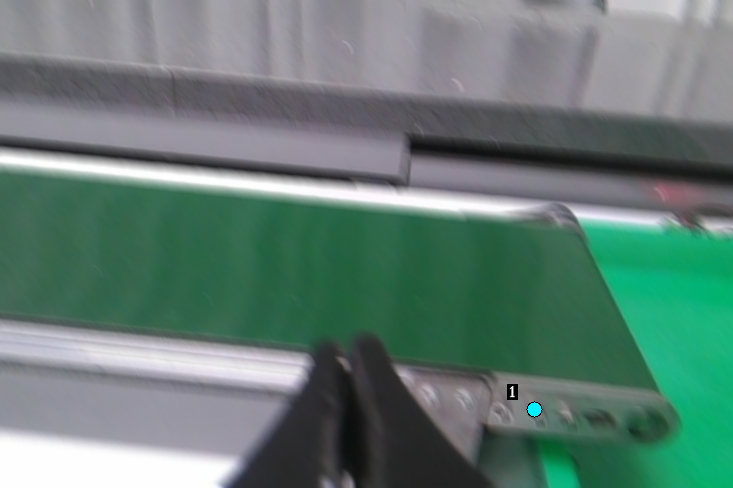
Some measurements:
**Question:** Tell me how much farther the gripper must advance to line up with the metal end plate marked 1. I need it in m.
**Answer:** Close to 0.128 metres.

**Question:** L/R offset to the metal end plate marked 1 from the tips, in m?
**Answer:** 0.080 metres right, roughly.

